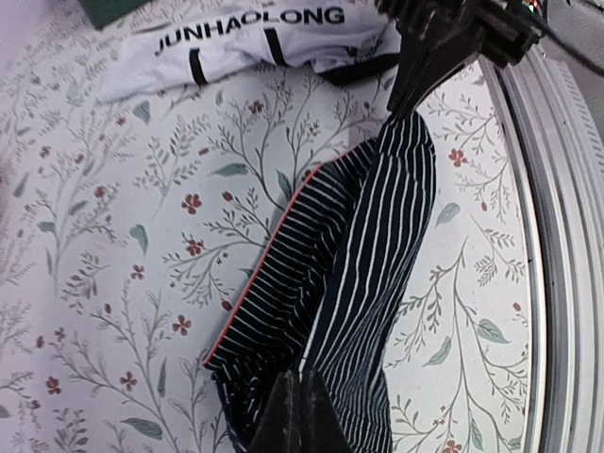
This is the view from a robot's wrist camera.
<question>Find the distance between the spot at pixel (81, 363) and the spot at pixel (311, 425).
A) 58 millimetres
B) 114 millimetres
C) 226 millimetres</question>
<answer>C</answer>
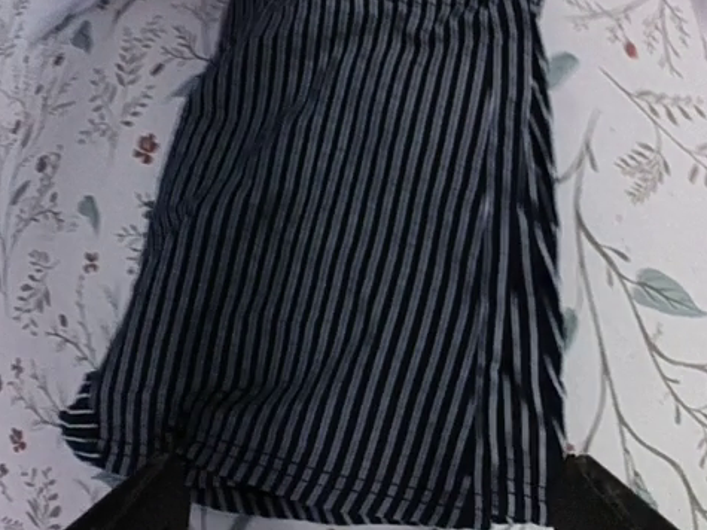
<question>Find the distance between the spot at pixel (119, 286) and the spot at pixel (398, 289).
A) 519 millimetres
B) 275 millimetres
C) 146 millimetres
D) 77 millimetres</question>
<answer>C</answer>
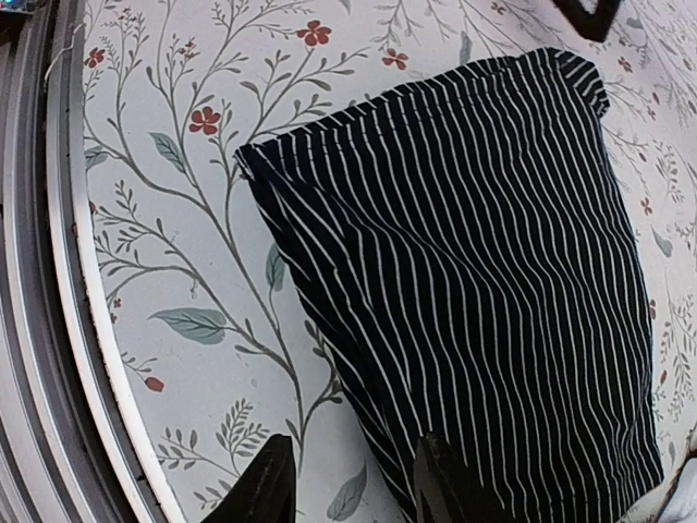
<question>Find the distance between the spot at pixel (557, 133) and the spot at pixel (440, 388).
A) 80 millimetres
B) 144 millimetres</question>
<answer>B</answer>
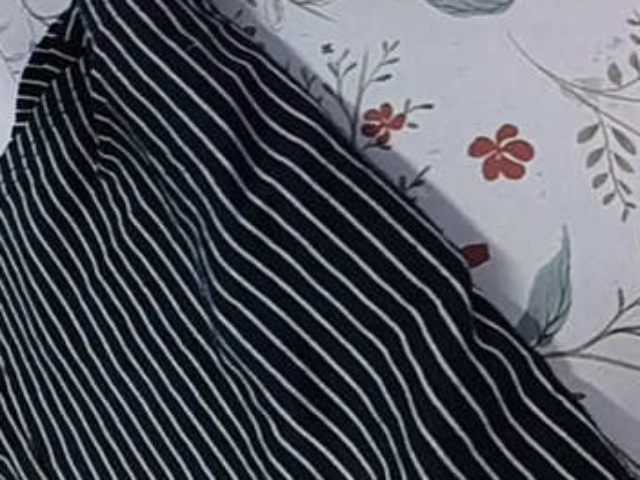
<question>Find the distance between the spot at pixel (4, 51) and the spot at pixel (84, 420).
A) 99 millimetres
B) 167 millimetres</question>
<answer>B</answer>
